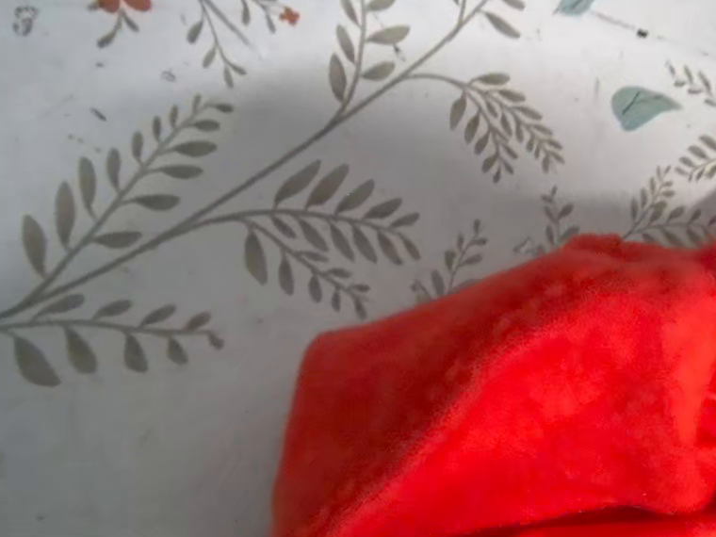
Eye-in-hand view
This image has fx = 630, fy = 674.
**Question:** Would you say pixel x=76, y=52 is behind pixel x=666, y=181, depth-wise, from the camera's view?
**Answer:** Nope.

**Question:** Estimate the camera's range to pixel x=563, y=127. Give it in cm.
**Answer:** 16.1 cm.

**Question:** What distance is pixel x=338, y=1 from the camera at in cm?
**Answer:** 15.5 cm.

